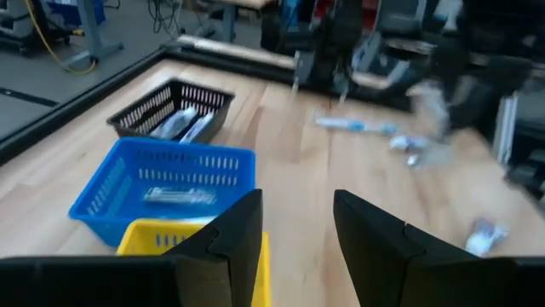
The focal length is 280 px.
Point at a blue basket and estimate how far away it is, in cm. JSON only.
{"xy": [146, 163], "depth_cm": 32.0}
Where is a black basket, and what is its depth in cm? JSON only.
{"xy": [179, 95], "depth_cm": 45.1}
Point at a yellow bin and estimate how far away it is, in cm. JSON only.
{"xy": [139, 242], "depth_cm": 22.6}
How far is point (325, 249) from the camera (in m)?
0.302
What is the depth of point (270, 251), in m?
0.289
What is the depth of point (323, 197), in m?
0.364
